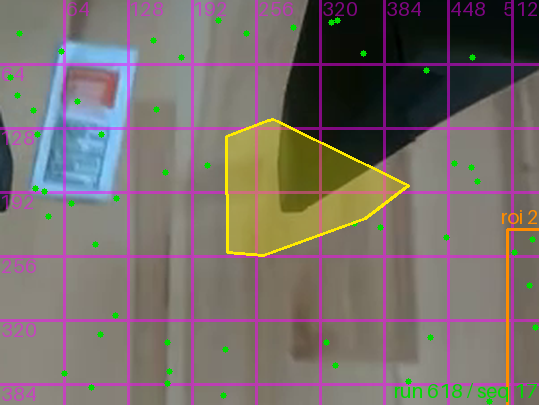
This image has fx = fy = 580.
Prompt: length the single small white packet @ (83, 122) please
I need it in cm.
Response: 6.4 cm.

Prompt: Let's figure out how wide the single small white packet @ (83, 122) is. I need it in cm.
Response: 3.2 cm.

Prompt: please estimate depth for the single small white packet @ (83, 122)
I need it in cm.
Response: 22.5 cm.

